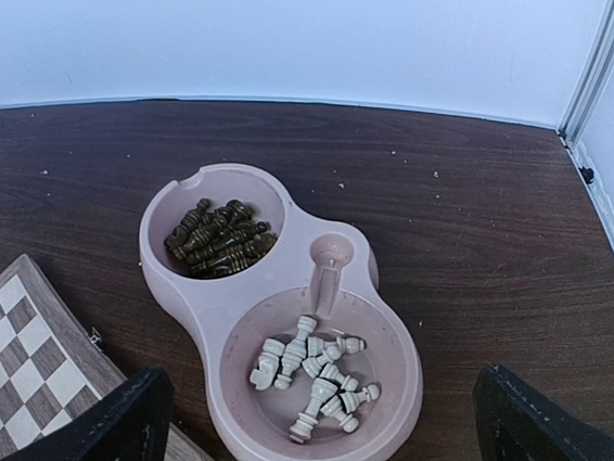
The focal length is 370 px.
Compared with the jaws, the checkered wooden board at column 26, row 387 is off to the left.
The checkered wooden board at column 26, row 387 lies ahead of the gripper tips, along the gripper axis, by 6.5 centimeters.
